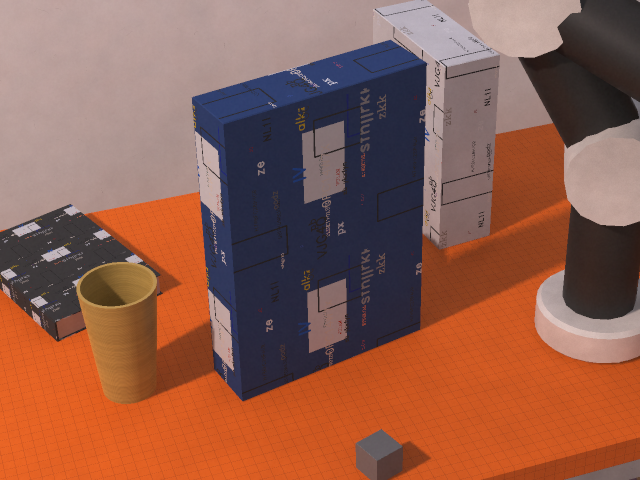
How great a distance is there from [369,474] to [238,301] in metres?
0.180

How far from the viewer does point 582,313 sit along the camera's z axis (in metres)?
1.220

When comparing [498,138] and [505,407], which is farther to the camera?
[498,138]

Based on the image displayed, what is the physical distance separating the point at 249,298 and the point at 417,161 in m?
0.188

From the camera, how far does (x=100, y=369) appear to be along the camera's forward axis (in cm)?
117.1

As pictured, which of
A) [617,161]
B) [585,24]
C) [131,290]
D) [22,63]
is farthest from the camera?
[22,63]

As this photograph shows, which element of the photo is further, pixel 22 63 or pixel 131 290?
pixel 22 63

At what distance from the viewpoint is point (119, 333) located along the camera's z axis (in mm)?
1132

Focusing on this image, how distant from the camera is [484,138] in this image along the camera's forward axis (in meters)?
1.327

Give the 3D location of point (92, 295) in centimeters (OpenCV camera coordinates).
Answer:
(-19.8, 4.8, 116.7)

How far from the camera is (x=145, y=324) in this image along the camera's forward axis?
3.743 ft

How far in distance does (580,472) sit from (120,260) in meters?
0.495

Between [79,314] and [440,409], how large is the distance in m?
0.355

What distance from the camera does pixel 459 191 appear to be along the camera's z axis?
1.348m

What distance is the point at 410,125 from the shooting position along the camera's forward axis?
113.5 centimetres

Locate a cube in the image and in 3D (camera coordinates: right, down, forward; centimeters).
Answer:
(379, 456), at (4.8, 17.5, 108.2)

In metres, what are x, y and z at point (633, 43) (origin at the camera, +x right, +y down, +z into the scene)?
(0.241, -0.151, 1.032)

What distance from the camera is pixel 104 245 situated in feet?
4.446
